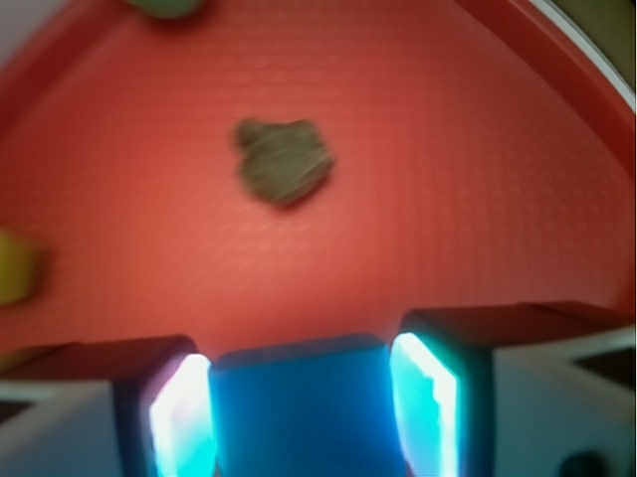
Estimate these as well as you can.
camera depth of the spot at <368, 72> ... 15 cm
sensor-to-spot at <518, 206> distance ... 14 cm
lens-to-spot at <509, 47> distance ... 15 cm
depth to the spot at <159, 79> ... 14 cm
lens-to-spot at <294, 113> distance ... 14 cm
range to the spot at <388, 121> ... 15 cm
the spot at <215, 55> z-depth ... 15 cm
